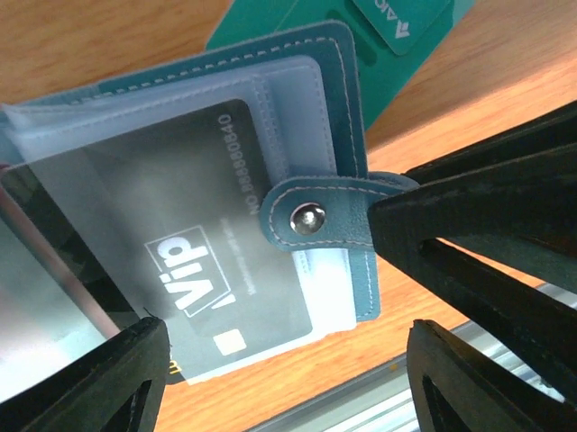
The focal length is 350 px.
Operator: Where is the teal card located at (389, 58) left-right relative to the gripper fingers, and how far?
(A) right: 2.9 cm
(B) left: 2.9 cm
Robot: (A)
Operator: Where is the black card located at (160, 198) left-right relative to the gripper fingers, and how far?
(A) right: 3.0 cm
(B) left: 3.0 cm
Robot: (B)
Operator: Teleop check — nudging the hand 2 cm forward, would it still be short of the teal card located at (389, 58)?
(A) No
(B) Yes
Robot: (B)
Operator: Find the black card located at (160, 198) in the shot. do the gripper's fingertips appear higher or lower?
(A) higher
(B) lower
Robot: (B)
